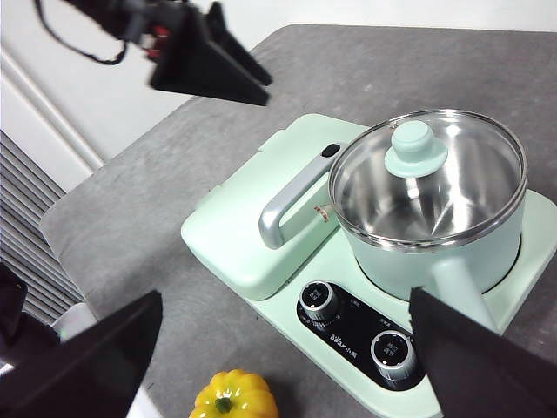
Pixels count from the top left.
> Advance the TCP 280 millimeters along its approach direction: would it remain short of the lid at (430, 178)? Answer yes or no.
No
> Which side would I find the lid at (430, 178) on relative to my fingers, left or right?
Right
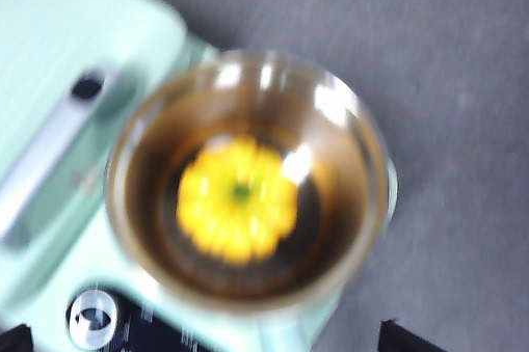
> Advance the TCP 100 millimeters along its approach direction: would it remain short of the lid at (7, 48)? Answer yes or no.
Yes
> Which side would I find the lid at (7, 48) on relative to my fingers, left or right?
Left
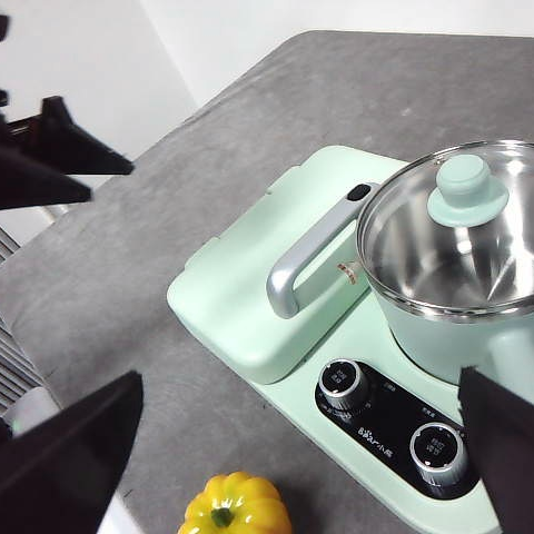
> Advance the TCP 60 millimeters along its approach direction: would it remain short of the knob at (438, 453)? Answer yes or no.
Yes
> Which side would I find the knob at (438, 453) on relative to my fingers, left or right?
Right
